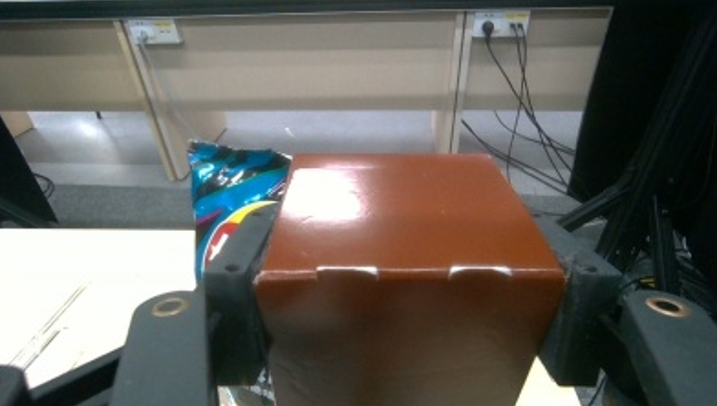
Okay, the blue crinkled chip bag located at (227, 198) versus the glossy brown cardboard box located at (406, 286): which one's closer to the camera? Tell me briefly. Going with the glossy brown cardboard box.
What's the camera's distance to the surface at (573, 291)? Tell me briefly. 71 millimetres, roughly.
Which is at less depth: the surface at (107, 225) or the surface at (655, 377)? Tell me briefly. the surface at (655, 377)
Is the surface at (33, 136) nearer the camera than the surface at (300, 198), or is it the reverse? Tell me briefly. The closer one is the surface at (300, 198).
Tell me how far into the scene the surface at (99, 233) sits, measured from the camera. Tell me briefly. Roughly 462 millimetres.
Where along the depth axis is the surface at (522, 0), counting from the camera? Tell me briefly. Close to 867 millimetres.
